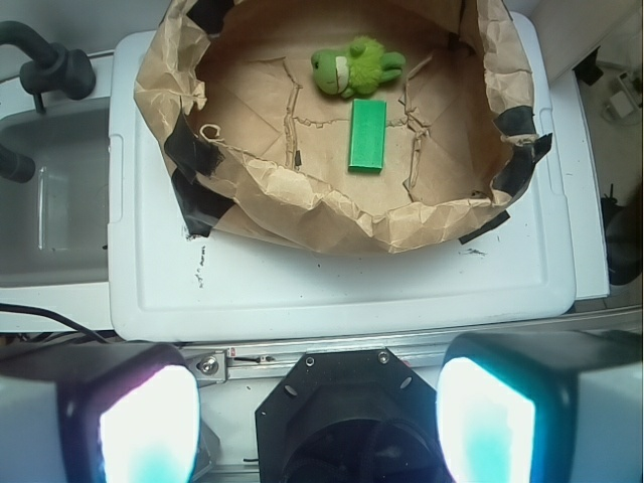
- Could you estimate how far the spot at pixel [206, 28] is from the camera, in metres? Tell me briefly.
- 0.22 m.
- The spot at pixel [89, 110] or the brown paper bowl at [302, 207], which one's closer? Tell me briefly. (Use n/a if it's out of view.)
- The brown paper bowl at [302, 207] is nearer the lens.
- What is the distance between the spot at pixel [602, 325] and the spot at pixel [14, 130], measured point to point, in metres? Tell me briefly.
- That's roughly 0.58 m.
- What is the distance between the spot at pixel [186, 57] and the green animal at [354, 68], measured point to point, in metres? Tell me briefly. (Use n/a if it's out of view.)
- Somewhere around 0.13 m.
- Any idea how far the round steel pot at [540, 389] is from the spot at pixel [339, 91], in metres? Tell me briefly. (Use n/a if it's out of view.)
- n/a
